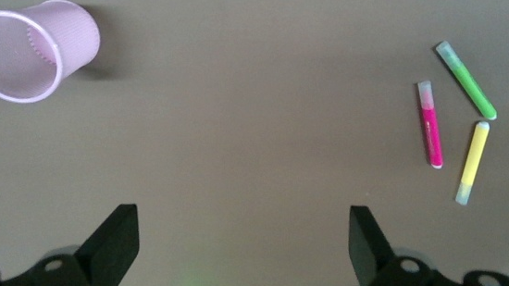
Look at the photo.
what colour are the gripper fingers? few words black
In this picture, how far from the camera is the pink cup seen at (32, 48), in mm? No need to be exact. Say it as you would aloud. four hundred seventeen millimetres
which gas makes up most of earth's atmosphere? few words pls nitrogen
what correction lines the end effector up with the pink cup seen at (32, 48)? horizontal and vertical
I need it in mm. No need to be exact. Say it as you would aloud. two hundred sixty-four millimetres to the left and ninety millimetres up
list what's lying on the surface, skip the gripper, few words mesh cup, three markers
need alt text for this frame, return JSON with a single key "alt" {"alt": "A pale pink mesh cup lying on its side at upper left and three markers at right, with two black gripper fingers at the bottom edge"}
